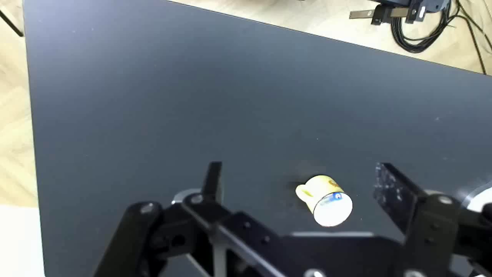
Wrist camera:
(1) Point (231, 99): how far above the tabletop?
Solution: 0.0 cm.
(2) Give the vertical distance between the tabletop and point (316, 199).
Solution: 5.3 cm.
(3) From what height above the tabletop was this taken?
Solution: 55.9 cm.
